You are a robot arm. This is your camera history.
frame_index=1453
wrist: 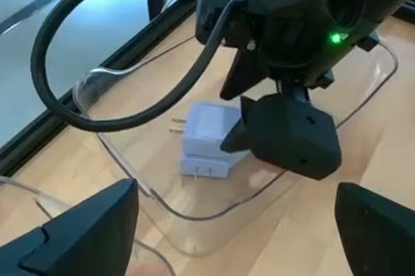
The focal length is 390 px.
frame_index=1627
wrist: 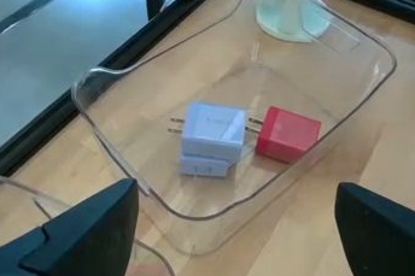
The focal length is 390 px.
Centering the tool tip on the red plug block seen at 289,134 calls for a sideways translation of 3.1 in to the right.
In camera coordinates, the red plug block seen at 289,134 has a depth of 15.2 in.
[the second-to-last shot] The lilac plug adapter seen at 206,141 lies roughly 9.7 in from the fingertips.
